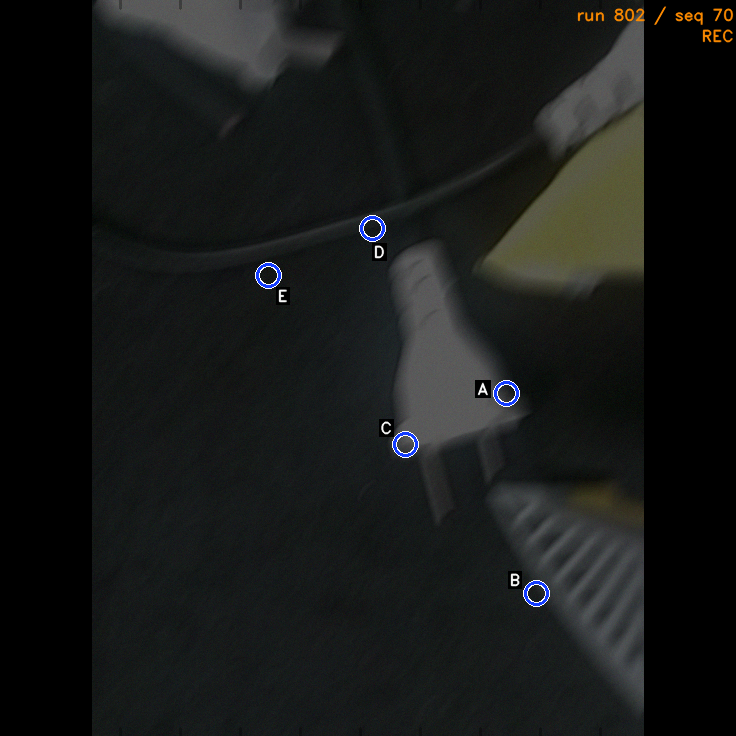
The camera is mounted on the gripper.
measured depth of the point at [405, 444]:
14.2 centimetres.
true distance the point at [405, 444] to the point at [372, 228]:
4.5 centimetres.
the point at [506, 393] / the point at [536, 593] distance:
4.1 centimetres.
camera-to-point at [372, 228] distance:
15.3 centimetres.
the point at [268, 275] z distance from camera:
16.1 centimetres.
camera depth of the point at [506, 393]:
14.6 centimetres.
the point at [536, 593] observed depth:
14.3 centimetres.
